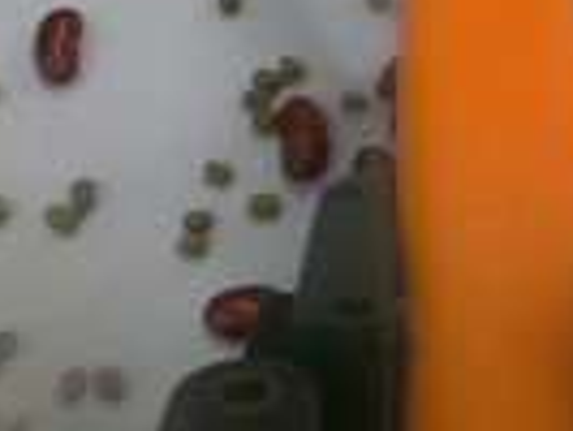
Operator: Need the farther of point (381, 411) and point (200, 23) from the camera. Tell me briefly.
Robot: That would be point (200, 23).
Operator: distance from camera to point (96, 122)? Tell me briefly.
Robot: That's 171 mm.
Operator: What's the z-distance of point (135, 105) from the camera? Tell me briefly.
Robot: That's 174 mm.
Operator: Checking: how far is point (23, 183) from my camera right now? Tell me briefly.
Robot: Looks like 165 mm.
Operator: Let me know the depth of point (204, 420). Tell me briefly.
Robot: Close to 69 mm.
